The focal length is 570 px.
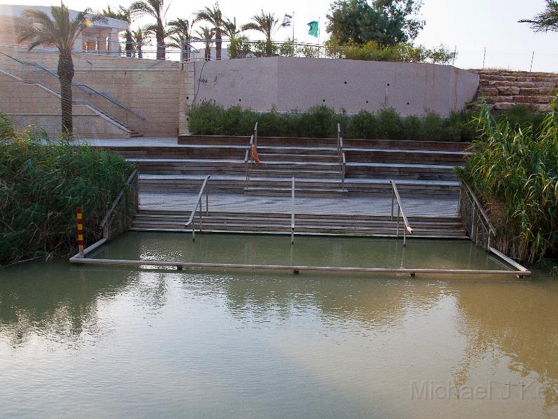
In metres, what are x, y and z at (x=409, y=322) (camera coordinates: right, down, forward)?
(1.58, 1.37, 6.90)

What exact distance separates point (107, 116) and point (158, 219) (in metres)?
11.7

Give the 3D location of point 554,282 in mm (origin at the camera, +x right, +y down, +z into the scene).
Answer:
(4199, 1110, 8622)

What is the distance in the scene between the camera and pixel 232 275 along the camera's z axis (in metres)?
8.75

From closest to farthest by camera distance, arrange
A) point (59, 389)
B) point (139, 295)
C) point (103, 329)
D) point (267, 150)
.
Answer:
point (59, 389), point (103, 329), point (139, 295), point (267, 150)

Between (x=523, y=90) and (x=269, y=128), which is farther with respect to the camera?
(x=523, y=90)

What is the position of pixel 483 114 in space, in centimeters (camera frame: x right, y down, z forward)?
(381, -176, 1057)

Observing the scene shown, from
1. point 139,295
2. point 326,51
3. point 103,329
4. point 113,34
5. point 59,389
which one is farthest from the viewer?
point 113,34

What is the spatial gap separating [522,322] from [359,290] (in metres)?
2.18

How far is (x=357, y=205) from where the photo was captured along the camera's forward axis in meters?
13.2

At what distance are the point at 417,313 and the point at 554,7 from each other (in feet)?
42.4

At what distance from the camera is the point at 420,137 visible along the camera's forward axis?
1925 centimetres

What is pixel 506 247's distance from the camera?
997 centimetres

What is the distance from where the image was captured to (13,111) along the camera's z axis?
22.4m

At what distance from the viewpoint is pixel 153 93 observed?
22.9m

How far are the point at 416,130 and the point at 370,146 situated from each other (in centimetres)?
197

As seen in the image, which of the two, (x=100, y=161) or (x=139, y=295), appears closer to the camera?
(x=139, y=295)

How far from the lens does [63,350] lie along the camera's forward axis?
19.5 ft

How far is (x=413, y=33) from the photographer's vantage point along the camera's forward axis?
30.8m

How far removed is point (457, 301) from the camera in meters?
7.71

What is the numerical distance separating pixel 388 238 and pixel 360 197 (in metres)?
3.24

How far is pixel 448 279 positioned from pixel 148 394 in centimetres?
526

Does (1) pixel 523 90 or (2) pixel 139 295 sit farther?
(1) pixel 523 90
